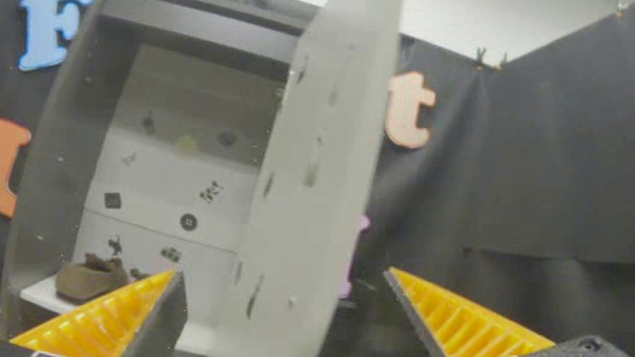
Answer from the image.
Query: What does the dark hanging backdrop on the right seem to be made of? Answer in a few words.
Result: Black fabric
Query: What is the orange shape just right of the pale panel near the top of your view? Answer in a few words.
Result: A letter t
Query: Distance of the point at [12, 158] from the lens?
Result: It's about 930 mm away.
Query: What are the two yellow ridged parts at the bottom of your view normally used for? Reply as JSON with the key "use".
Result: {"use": "gripping and holding objects"}
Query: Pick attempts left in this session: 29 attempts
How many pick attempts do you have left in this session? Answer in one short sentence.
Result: I have 29 attempts left.
